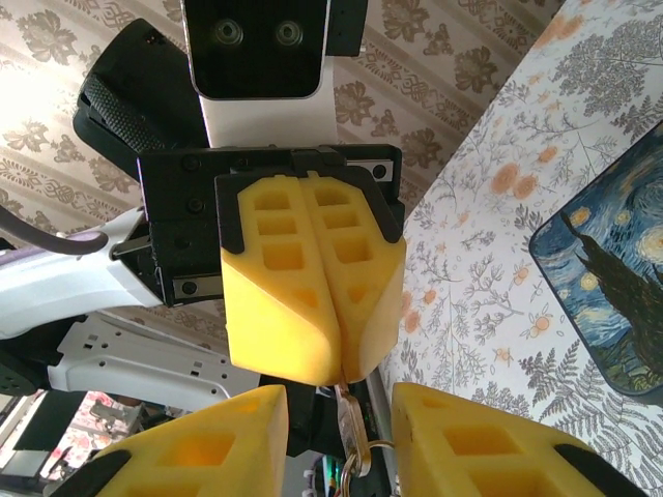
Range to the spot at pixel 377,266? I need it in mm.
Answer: 104 mm
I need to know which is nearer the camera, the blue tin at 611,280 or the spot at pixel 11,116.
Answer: the blue tin at 611,280
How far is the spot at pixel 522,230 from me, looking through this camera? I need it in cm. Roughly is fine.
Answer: 40 cm
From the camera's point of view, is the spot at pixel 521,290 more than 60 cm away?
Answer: no
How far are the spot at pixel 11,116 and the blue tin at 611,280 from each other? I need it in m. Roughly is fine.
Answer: 0.76 m
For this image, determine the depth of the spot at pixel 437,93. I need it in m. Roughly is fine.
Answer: 0.63 m
